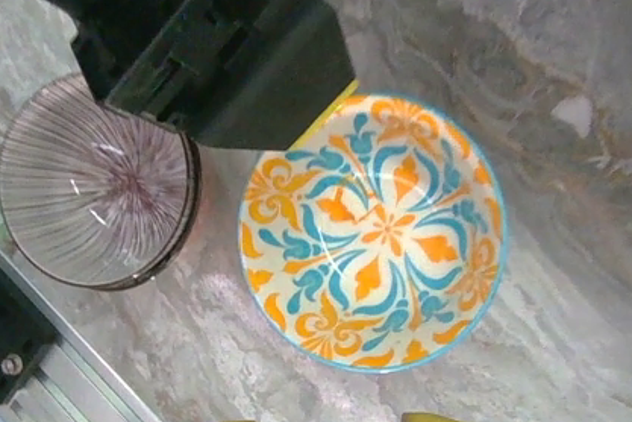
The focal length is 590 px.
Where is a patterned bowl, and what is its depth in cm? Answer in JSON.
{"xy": [373, 226], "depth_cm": 30.1}
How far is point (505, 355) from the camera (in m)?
0.310
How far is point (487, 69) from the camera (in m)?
0.314
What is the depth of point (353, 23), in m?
0.337
